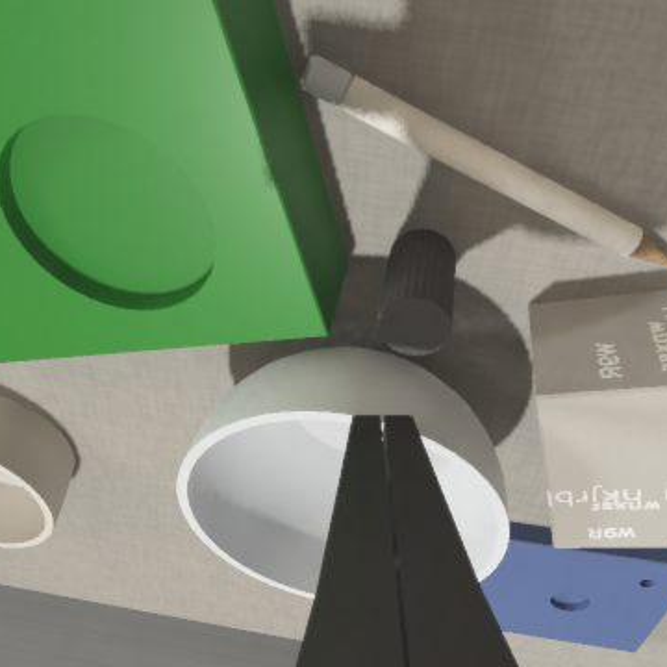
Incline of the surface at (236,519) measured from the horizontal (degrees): 83 deg
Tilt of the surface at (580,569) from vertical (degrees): 90 deg
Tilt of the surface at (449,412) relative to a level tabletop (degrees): 80 deg
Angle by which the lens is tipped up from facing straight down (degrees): 42 deg
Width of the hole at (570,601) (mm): 16 mm
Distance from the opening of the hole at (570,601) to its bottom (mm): 3 mm
